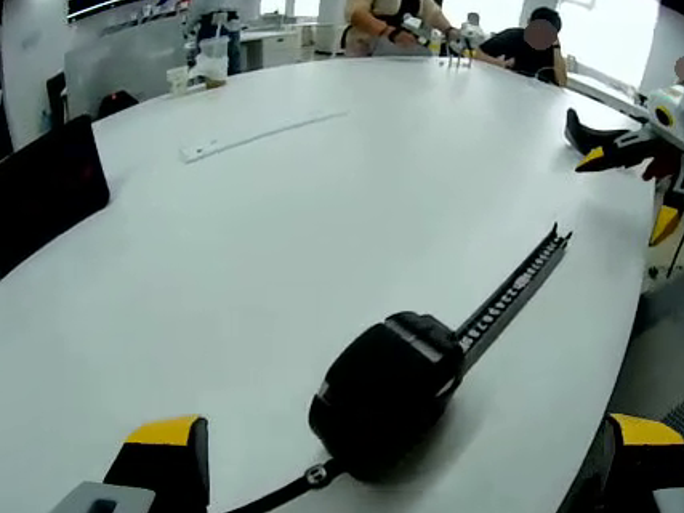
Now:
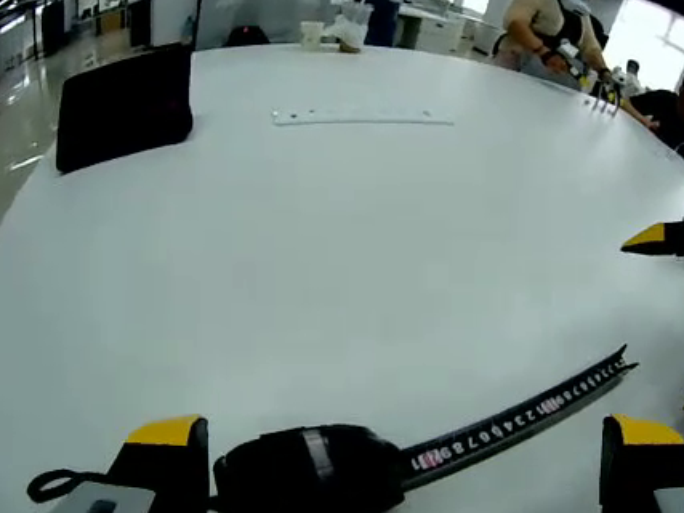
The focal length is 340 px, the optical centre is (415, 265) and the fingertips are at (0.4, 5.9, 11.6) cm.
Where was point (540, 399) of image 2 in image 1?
[512, 279]
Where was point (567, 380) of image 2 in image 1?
[524, 261]
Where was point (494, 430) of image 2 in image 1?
[491, 311]
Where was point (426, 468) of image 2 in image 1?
[461, 356]
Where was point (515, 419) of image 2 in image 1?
[502, 298]
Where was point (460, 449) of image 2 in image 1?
[476, 334]
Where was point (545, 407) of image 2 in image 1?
[519, 283]
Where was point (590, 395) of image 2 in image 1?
[547, 264]
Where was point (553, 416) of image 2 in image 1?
[528, 287]
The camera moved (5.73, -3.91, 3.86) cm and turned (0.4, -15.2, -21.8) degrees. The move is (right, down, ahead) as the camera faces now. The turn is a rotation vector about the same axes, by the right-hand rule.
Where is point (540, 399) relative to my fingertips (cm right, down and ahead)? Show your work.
Same point in image 1: (512, 279)
Lens distortion: too large to triangulate
Estimated depth ≈ 22.7 cm
Right of the camera ≈ 9.3 cm
Down from the camera ≈ 10.1 cm
From the fingertips = (right, down, depth) − fingertips = (9.3, 10.1, 22.7) − (0.4, 5.9, 11.6) = (8.9, 4.2, 11.1) cm
Is that point where the fingertips would close? no
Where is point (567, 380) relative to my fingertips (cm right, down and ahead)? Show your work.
Same point in image 1: (524, 261)
Lens distortion: too large to triangulate
Estimated depth ≈ 24.2 cm
Right of the camera ≈ 12.2 cm
Down from the camera ≈ 9.3 cm
From the fingertips = (right, down, depth) − fingertips = (12.2, 9.3, 24.2) − (0.4, 5.9, 11.6) = (11.8, 3.4, 12.6) cm
Is that point where the fingertips would close? no
